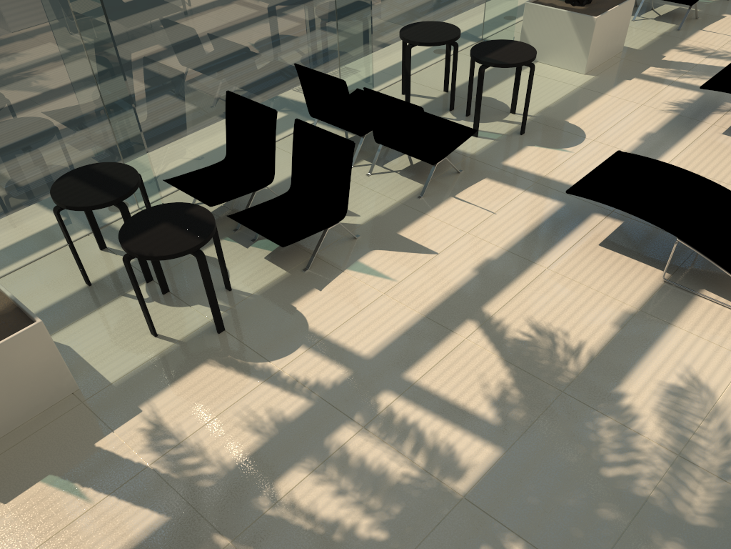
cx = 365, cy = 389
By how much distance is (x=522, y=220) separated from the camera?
18.7 feet

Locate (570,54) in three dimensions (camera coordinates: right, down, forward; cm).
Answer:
(259, -422, 784)

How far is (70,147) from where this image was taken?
5.28 meters

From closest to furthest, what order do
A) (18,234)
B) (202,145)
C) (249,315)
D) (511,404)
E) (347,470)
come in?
1. (347,470)
2. (511,404)
3. (249,315)
4. (18,234)
5. (202,145)

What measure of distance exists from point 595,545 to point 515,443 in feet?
2.62

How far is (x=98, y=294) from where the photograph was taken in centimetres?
518

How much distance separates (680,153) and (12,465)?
673cm

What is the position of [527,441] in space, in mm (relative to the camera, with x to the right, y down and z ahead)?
(1046, 328, 4009)

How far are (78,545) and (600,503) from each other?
10.1ft

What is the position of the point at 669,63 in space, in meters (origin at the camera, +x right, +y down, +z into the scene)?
(3.92, -4.21, 8.02)

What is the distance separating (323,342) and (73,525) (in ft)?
6.88

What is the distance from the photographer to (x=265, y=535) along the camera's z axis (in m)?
3.62

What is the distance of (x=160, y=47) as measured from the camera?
5.44 m

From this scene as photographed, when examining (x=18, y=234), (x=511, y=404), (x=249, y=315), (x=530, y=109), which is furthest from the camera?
(x=530, y=109)

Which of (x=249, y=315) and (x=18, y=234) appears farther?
(x=18, y=234)

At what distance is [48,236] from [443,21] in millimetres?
5662

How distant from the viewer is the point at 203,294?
16.9 ft

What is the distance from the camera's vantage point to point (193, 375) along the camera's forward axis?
14.8 feet

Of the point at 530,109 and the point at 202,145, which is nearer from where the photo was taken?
the point at 202,145

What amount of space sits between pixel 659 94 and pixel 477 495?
6211mm

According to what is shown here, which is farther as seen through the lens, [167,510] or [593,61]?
[593,61]

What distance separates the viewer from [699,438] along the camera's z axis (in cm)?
398

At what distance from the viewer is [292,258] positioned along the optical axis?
17.8 ft
